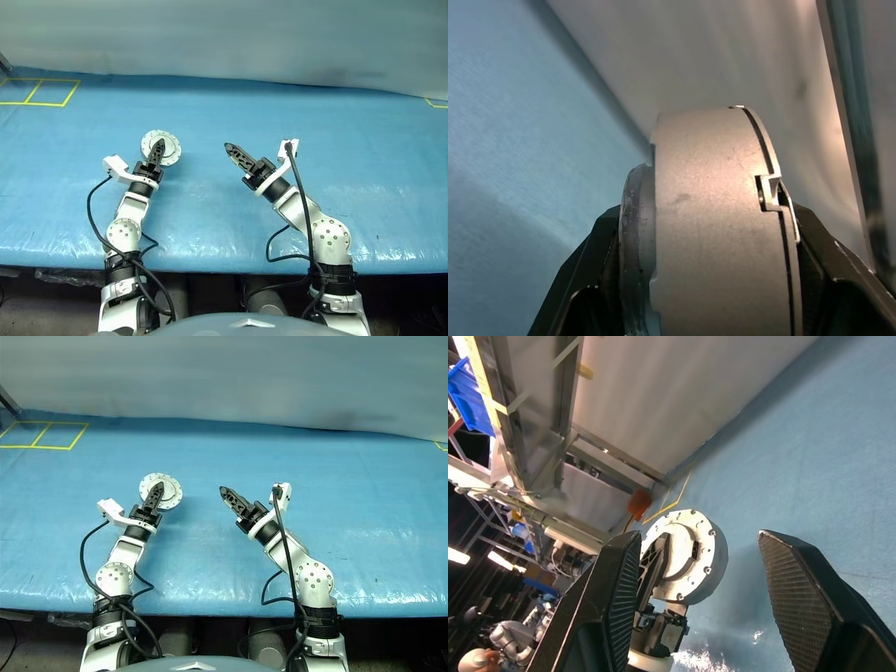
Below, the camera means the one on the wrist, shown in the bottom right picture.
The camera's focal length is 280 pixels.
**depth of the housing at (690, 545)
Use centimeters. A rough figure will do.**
25cm

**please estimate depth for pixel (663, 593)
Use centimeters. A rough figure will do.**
26cm

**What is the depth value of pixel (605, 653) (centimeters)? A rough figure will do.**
6cm

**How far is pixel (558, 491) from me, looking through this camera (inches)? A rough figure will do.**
40in

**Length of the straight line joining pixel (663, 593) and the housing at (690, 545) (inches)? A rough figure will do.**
2in

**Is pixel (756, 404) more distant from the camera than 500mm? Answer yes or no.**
Yes

